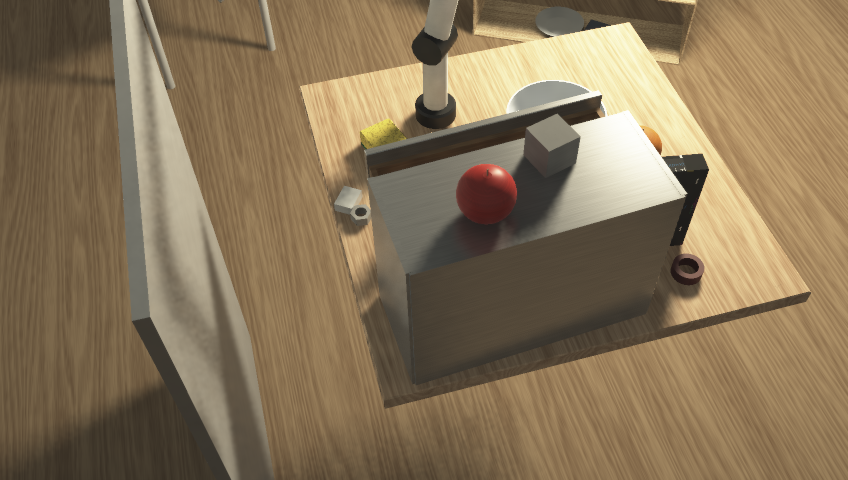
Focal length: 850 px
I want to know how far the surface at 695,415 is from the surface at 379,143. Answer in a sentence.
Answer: They're about 1.16 meters apart.
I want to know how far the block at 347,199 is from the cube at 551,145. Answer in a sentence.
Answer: They're about 0.47 meters apart.
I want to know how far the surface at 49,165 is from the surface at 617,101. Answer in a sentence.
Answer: They're about 1.91 meters apart.
